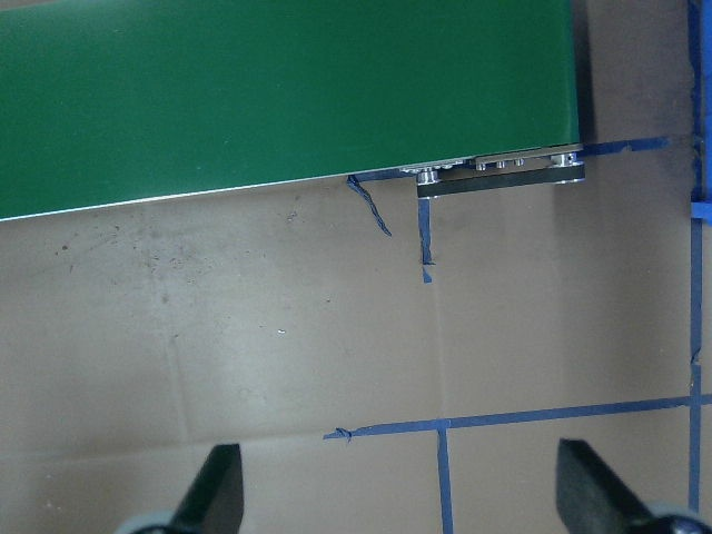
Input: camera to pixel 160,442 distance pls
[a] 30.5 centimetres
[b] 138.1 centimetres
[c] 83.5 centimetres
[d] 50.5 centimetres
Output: d
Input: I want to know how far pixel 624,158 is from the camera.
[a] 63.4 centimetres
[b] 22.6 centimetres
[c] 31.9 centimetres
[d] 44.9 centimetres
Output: d
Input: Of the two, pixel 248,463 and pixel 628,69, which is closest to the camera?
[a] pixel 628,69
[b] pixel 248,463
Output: a
